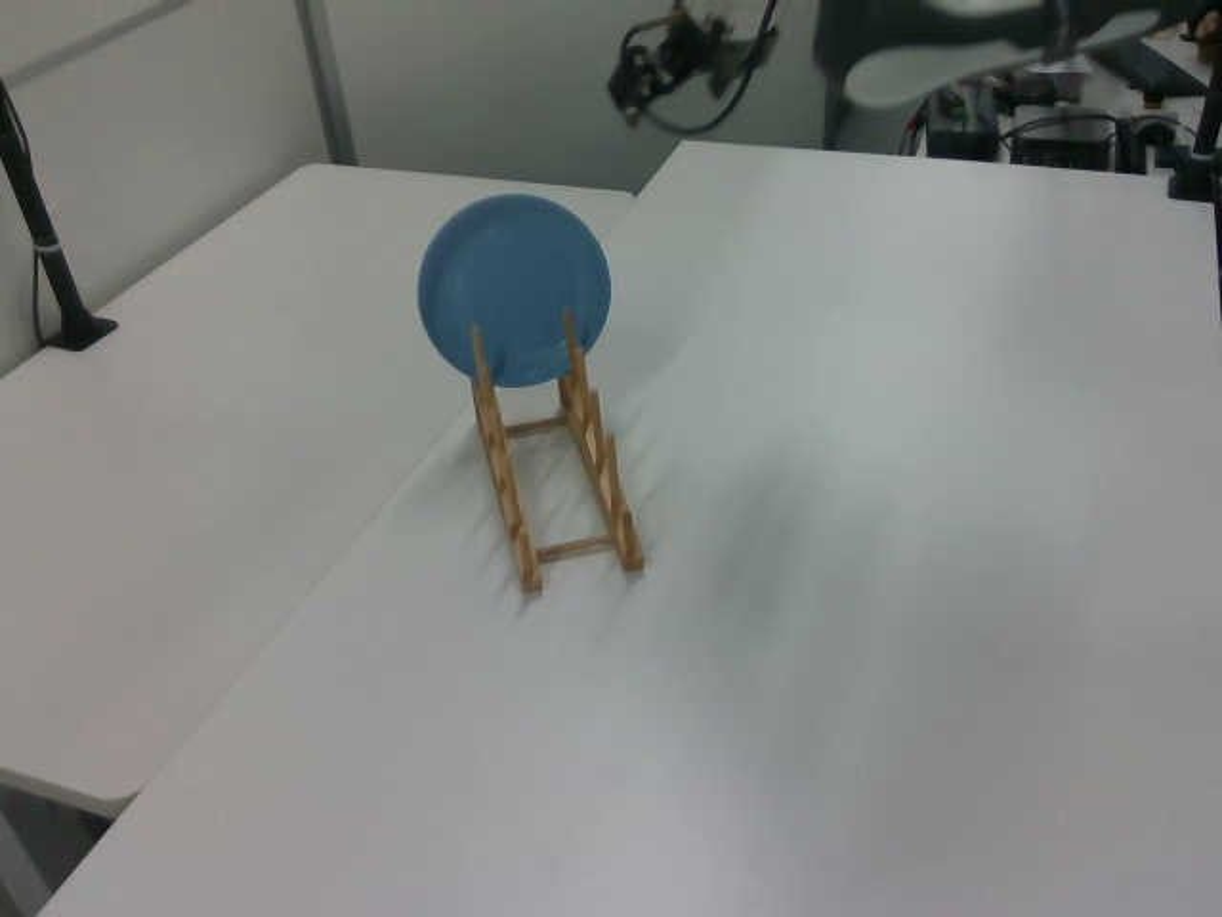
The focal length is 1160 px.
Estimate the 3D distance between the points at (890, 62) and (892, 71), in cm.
0.8
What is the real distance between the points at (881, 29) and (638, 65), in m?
0.251
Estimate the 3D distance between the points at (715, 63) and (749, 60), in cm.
11.0
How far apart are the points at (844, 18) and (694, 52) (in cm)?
18.4
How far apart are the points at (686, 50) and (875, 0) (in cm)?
20.9
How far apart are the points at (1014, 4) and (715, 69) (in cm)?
26.6
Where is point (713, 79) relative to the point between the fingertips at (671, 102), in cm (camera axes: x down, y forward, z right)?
-2.3, 0.3, 4.0
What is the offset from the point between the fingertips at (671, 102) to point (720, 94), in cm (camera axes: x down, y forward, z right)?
-0.8, 0.3, 4.7
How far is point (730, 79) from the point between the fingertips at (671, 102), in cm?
5.9
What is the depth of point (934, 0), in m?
0.785
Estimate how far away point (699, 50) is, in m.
0.948
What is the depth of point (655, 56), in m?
0.981
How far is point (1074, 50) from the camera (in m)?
0.805
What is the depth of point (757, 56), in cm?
104.0
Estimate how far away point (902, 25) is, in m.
0.780
